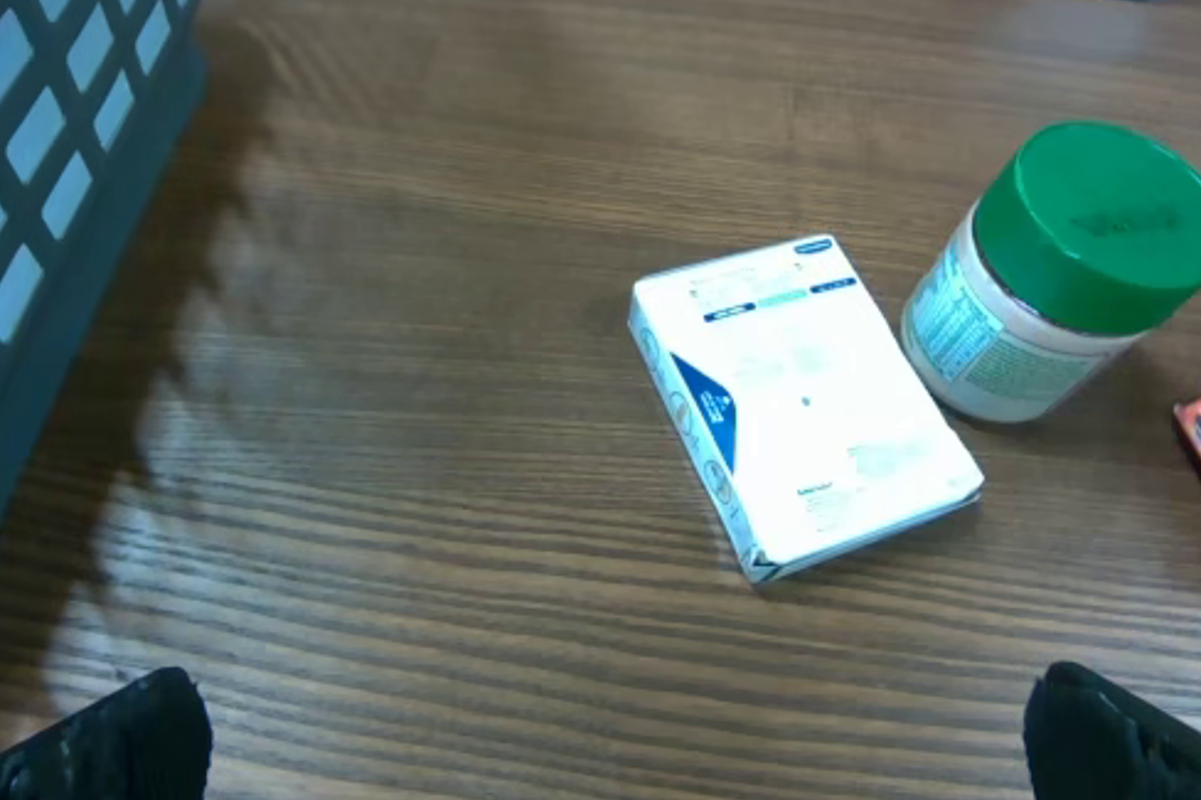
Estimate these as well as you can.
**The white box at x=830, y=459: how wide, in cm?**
The white box at x=830, y=459: about 8.2 centimeters.

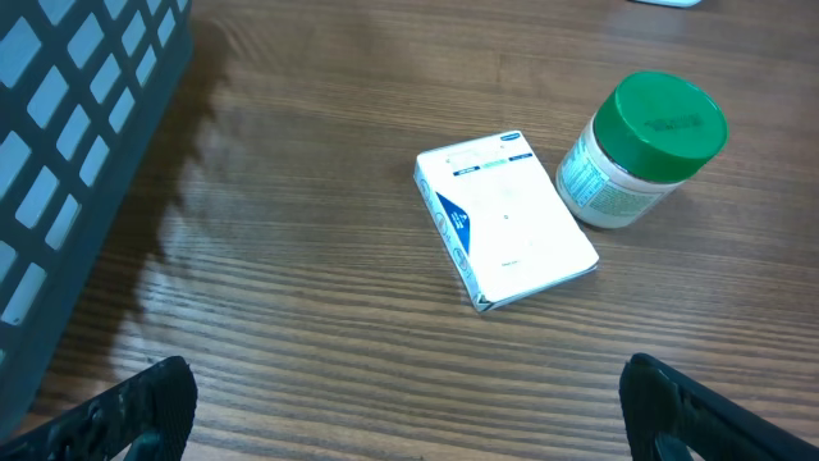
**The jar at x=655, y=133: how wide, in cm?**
The jar at x=655, y=133: about 6.3 centimeters.

